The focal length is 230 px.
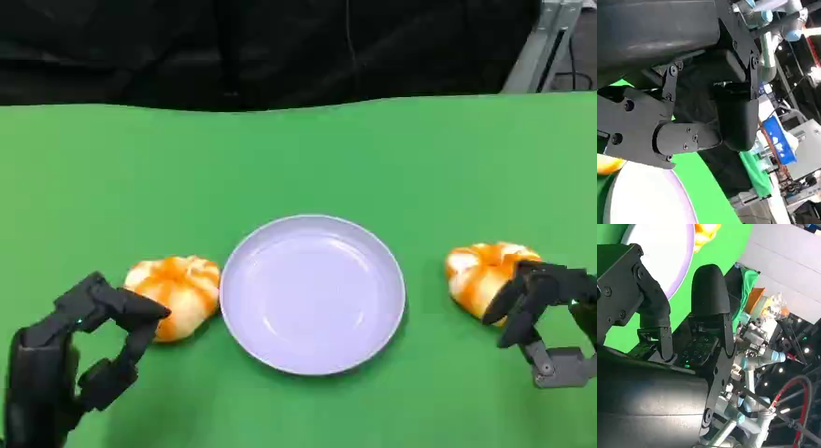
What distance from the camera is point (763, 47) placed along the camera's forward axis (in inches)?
59.46

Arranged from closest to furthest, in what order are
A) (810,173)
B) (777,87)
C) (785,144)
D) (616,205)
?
1. (616,205)
2. (785,144)
3. (810,173)
4. (777,87)

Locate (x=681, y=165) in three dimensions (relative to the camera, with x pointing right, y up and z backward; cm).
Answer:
(-5.7, -11.5, -50.5)

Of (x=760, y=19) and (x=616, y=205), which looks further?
(x=760, y=19)

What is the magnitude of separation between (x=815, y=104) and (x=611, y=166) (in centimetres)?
663.5

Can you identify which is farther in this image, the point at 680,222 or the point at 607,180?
the point at 680,222

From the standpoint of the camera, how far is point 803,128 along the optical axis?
5.448ft

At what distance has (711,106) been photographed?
949 mm

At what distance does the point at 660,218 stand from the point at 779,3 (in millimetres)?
1642

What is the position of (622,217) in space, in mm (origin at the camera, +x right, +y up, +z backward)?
(-99, -121, -275)

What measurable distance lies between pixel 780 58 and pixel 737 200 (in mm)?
5330

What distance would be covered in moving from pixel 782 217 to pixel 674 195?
3.540ft

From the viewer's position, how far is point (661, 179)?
37.5 cm

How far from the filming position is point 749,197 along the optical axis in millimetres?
1057

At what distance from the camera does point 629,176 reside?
0.314m

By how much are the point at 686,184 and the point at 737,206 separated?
2.235 feet

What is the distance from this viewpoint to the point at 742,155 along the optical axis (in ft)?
3.281

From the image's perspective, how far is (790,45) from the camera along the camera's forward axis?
5683 mm

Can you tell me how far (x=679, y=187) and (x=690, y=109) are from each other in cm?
58.6

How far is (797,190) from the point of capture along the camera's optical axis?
209.78 inches

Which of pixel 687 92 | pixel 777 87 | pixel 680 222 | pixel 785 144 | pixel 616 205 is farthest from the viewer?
pixel 777 87

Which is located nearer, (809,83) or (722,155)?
(722,155)

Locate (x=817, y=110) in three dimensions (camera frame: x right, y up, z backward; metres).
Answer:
(2.983, 0.048, -6.198)
